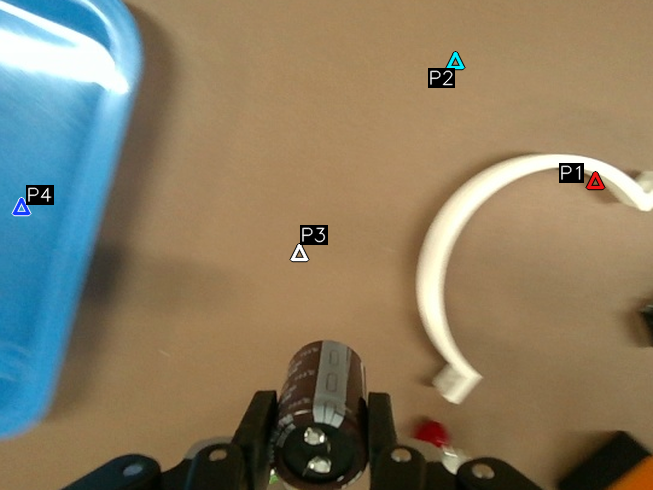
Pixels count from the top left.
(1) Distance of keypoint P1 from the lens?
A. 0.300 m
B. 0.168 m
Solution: A. 0.300 m
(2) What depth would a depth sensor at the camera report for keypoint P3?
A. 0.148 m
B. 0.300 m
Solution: B. 0.300 m
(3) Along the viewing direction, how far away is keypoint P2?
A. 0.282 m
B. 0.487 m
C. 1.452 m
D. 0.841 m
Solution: A. 0.282 m
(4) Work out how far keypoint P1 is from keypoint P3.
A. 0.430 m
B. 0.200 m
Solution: B. 0.200 m
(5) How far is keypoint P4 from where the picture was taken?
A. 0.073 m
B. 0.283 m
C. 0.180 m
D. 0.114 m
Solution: B. 0.283 m
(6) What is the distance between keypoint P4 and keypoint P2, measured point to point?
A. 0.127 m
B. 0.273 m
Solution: B. 0.273 m
